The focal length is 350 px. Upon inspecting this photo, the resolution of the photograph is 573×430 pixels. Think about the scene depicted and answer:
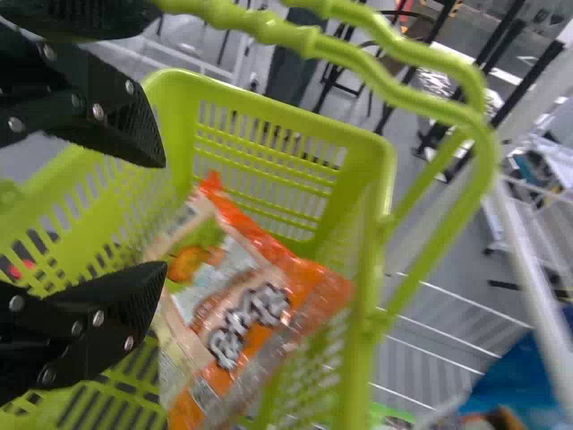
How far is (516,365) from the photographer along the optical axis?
33.0 centimetres

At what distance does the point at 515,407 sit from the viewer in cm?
30.4

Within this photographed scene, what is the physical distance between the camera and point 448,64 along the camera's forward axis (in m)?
0.12

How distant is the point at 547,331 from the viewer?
17.7 centimetres

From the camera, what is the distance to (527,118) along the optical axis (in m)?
0.27

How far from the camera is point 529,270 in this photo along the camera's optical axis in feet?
0.67

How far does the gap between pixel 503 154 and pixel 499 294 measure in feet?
5.46

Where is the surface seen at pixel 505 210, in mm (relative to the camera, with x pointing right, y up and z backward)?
(151, 2, -247)

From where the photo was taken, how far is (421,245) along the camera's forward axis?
14.62 inches

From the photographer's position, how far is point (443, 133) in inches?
98.54

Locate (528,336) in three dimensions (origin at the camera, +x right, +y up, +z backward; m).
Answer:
(0.224, -0.117, -0.329)

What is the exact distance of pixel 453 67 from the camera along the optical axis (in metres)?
0.12

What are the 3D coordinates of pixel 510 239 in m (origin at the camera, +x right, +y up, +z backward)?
(0.142, -0.017, -0.226)
